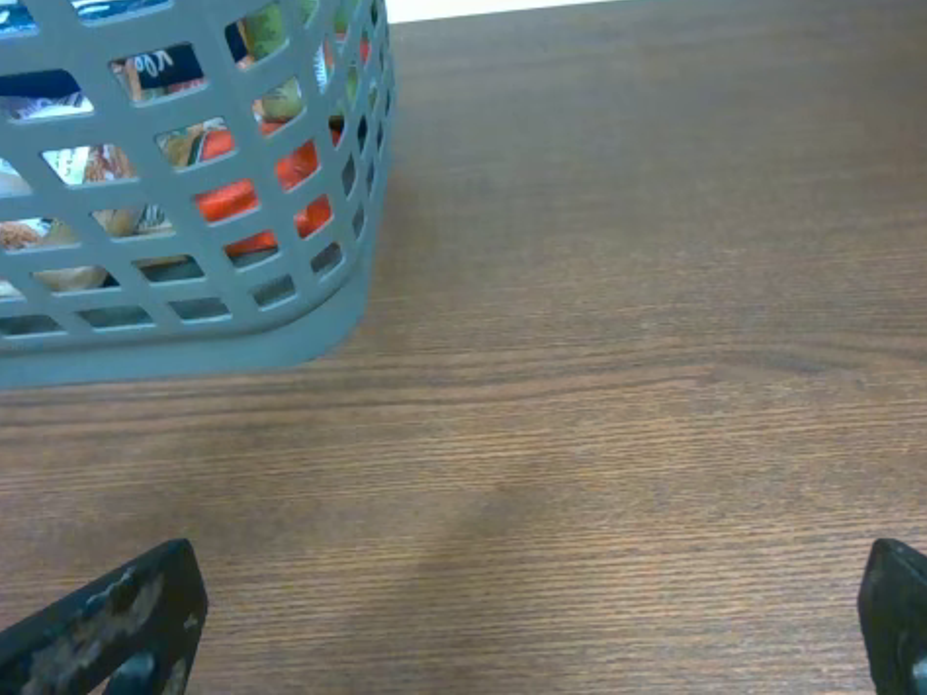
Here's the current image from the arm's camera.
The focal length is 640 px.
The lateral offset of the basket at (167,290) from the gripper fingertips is 143 mm to the left.
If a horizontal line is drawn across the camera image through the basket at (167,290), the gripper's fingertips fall below it.
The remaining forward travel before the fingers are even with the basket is 155 mm.
